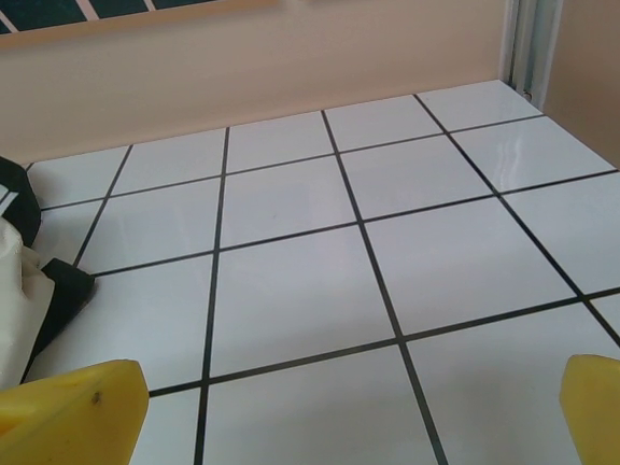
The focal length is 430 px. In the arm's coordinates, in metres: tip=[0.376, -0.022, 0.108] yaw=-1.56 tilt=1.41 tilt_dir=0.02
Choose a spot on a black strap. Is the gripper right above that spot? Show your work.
Black strap: pixel (69, 292)
Spot straight below the gripper: below the image
Gap right in the image ~ -0.184 m
Gap up in the image ~ 0.133 m
Image right, in the arm's axes = (cos(yaw), sin(yaw)) = (cos(-1.56), sin(-1.56)) = (0.011, -1.000)
Image up, in the arm's axes = (-sin(yaw), cos(yaw)) = (1.000, 0.011)
Move = gap right * image right + gap up * image up = -0.184 * (0.011, -1.000) + 0.133 * (1.000, 0.011) = (0.131, 0.185) m
Goal = tip + move = (0.376, -0.022) + (0.131, 0.185) = (0.507, 0.163) m
Length of the move = sqrt(0.131**2 + 0.185**2) = 0.227 m
Lined up (within 0.02 m)? 0.227 >= 0.02, so no
